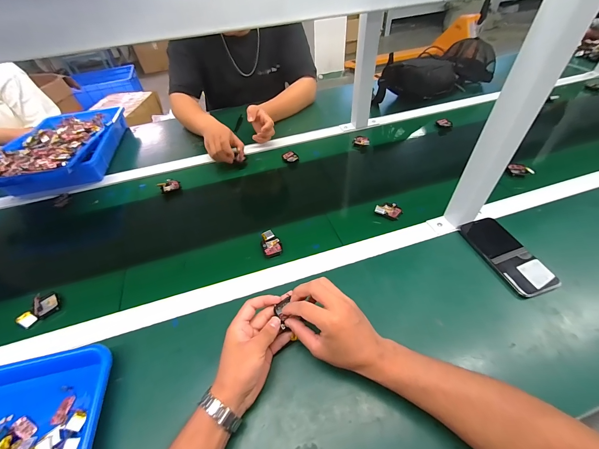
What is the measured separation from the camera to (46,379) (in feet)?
1.206

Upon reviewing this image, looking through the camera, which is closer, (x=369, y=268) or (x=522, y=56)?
(x=522, y=56)

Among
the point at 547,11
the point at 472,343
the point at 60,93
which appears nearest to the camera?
the point at 547,11

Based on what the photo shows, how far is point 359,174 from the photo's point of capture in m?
0.941

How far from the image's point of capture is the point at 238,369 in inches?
12.80

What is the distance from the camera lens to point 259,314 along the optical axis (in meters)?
0.383

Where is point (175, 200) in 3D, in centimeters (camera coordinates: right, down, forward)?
(-31.5, -6.0, 69.4)

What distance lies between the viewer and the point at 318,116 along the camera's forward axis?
3.028 ft

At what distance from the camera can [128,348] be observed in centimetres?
39.8

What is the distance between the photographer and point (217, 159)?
69.9cm

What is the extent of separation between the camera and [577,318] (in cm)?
40.2

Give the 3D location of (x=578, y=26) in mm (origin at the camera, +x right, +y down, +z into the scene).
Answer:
(304, -215, 297)

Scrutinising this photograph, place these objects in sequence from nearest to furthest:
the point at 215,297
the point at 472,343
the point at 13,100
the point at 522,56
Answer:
the point at 522,56, the point at 472,343, the point at 215,297, the point at 13,100

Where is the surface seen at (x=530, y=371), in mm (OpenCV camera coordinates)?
(307, 195, 363)

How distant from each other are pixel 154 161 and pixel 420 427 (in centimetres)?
93.6

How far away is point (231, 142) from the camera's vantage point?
2.359 feet

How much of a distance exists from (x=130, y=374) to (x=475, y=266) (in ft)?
1.851

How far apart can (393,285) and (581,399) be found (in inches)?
9.99

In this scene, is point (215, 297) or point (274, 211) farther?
point (274, 211)

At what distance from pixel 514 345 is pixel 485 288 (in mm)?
88

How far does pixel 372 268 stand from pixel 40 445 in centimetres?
50.1

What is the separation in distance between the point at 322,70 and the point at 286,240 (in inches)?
100.53

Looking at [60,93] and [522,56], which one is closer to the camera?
[522,56]
